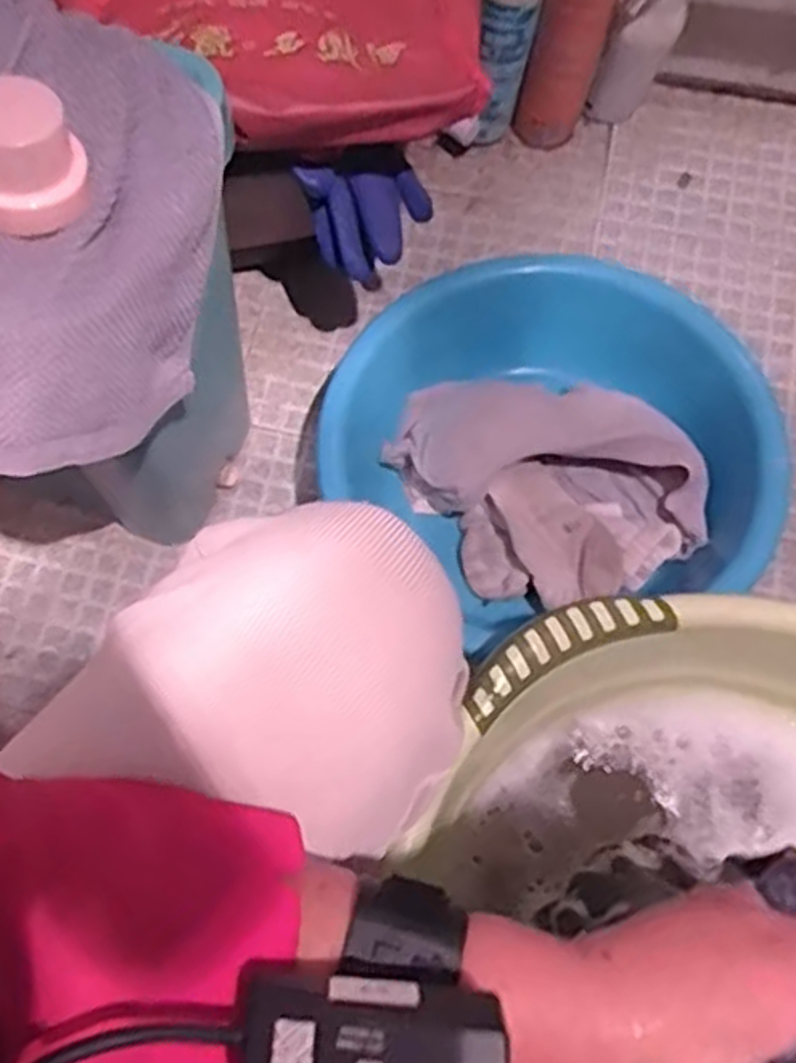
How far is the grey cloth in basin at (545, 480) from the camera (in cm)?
74.8
